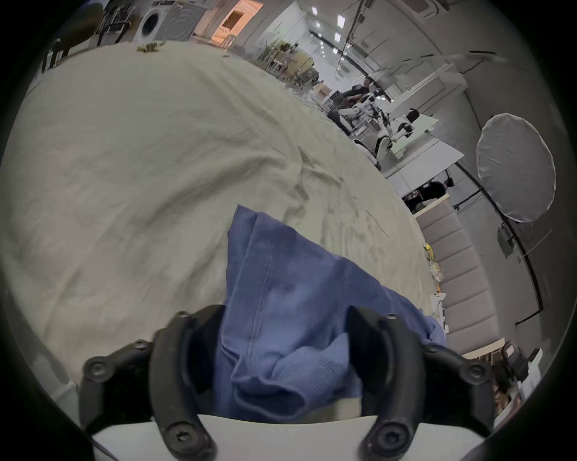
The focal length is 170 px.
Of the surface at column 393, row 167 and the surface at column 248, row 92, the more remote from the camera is the surface at column 393, row 167.
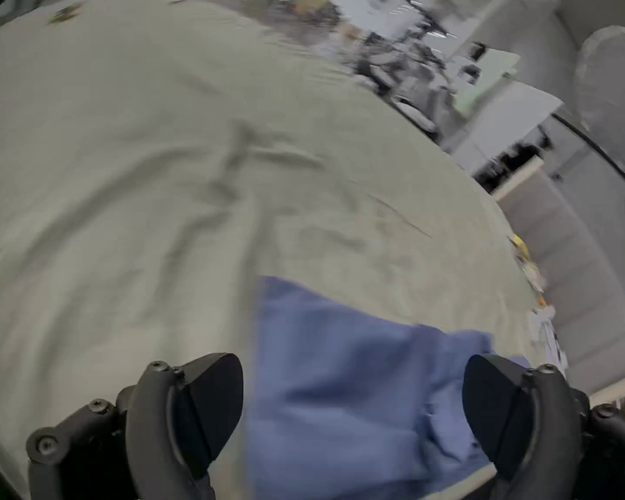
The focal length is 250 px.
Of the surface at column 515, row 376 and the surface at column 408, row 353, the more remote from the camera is the surface at column 408, row 353.
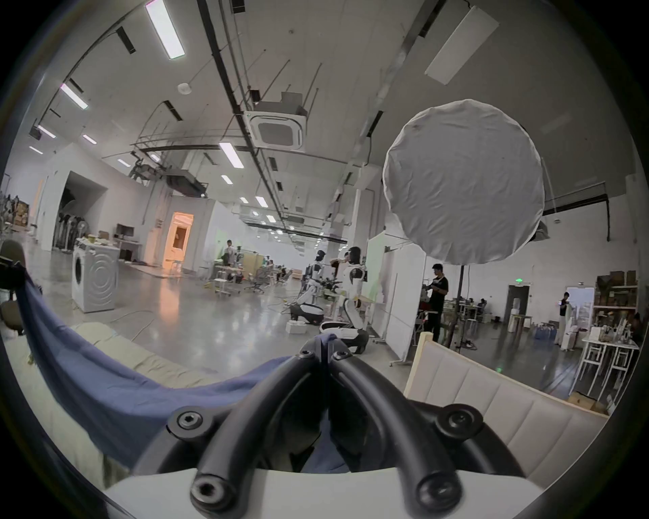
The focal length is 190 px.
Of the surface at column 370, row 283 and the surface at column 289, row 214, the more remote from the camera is the surface at column 289, row 214.
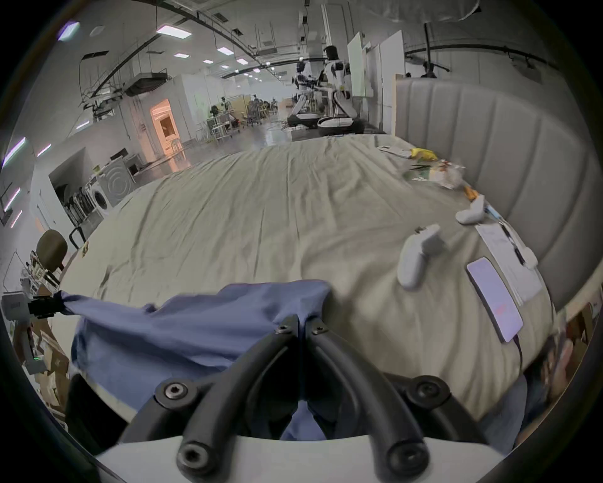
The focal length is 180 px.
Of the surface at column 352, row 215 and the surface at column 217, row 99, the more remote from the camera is the surface at column 217, row 99.
